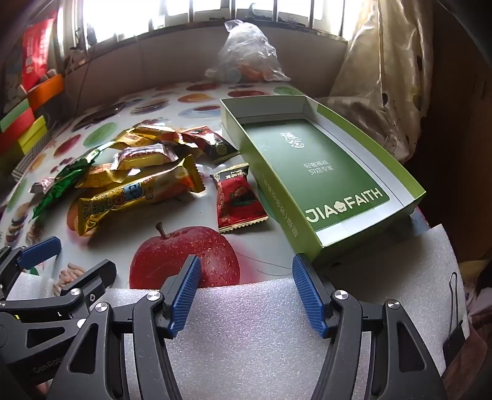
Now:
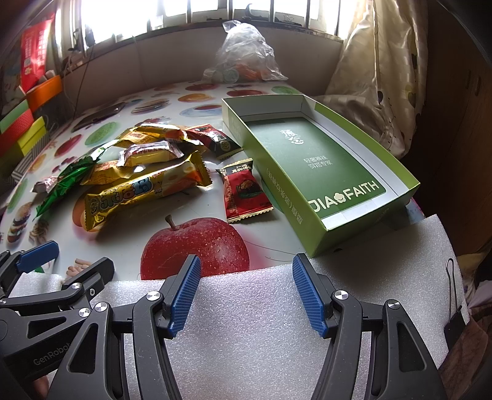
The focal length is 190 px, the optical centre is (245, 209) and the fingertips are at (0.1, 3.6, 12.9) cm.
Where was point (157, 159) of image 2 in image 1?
[151, 162]
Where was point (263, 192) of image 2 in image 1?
[258, 200]
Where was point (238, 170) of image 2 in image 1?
[232, 176]
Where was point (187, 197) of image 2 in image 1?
[179, 204]
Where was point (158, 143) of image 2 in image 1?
[153, 146]
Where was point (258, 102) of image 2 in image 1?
[257, 104]
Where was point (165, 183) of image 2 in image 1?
[157, 189]
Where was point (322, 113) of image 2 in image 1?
[325, 115]
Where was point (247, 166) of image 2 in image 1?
[242, 172]
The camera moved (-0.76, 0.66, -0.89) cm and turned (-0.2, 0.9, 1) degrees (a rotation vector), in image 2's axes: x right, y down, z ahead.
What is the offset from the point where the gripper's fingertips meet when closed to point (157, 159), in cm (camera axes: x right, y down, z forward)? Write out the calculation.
In image 1: (151, 162)
Lens distortion: too large to triangulate
Estimated depth ≈ 19.2 cm
Right of the camera ≈ -9.9 cm
Down from the camera ≈ -5.6 cm
From the fingertips = (right, down, depth) - fingertips = (-9.9, -5.6, 19.2) - (0.1, 3.6, 12.9) = (-10.0, -9.2, 6.3) cm
Would closing now pinch that exact spot? no
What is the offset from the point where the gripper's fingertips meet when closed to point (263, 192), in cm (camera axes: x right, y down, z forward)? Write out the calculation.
In image 1: (258, 200)
Lens distortion: small
With the camera's turn undone = (258, 200) rotated by (0.2, -0.9, -1) degrees = (255, 199)
Shift in x = 255 - 263 = -8 px, too small to triangulate
Estimated depth ≈ 16.0 cm
Right of the camera = (x - centre x) · depth / focal length = (263 - 245) · 16.0 / 190 = 1.5 cm
Down from the camera = (y - centre y) · depth / focal length = (192 - 209) · 16.0 / 190 = -1.4 cm
From the fingertips = (right, down, depth) - fingertips = (1.5, -1.4, 16.0) - (0.1, 3.6, 12.9) = (1.4, -5.0, 3.1) cm
Would closing now pinch that exact spot? no
